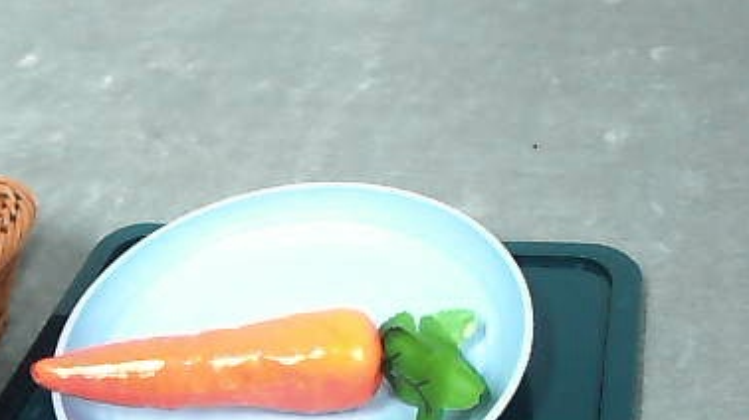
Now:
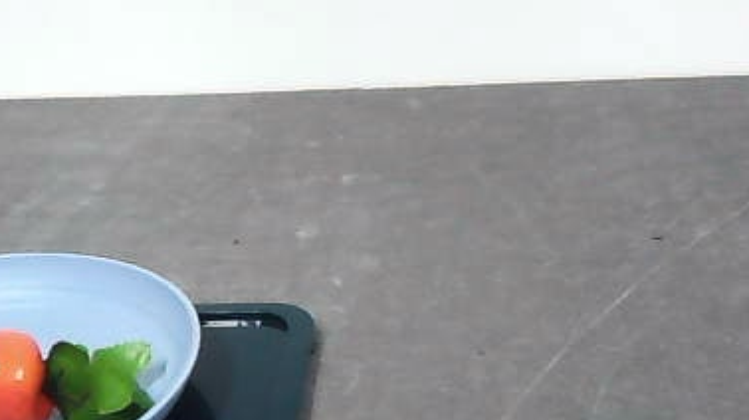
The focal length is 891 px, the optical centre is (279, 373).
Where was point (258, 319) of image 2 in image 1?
[575, 265]
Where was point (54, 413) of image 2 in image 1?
[385, 383]
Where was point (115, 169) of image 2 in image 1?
[389, 38]
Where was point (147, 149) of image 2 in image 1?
[420, 7]
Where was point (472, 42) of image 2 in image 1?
out of view
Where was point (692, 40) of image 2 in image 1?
out of view
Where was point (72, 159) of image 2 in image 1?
[340, 23]
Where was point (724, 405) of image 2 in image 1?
out of view
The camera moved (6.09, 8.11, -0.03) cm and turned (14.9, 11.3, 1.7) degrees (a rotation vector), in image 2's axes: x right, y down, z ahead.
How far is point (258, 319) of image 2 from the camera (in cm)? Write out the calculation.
In image 1: (575, 265)
Lens distortion: small
Corrected for the turn = (575, 265) rotated by (-14.9, -11.3, -1.7) degrees = (389, 493)
Disparity in y = 493 − 319 = 174 px
Pixels from centre = 493 − 373 = 120 px
Depth = (focal length × move down − pixels from centre × move ahead) / disparity = (891 × 8.11 − 120 × (-0.03)) / 174 = (7226.01 − (-3.6)) / 174 = 7229.61 / 174 = 41.5 cm
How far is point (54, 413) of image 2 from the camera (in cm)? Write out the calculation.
In image 1: (385, 383)
Lens distortion: small
Corrected for the turn = (385, 383) rotated by (-14.9, -11.3, -1.7) degrees = (212, 620)
Disparity in y = 620 − 413 = 207 px
Pixels from centre = 620 − 373 = 247 px
Depth = (focal length × move down − pixels from centre × move ahead) / disparity = (891 × 8.11 − 247 × (-0.03)) / 207 = (7226.01 − (-7.41)) / 207 = 7233.42 / 207 = 34.9 cm
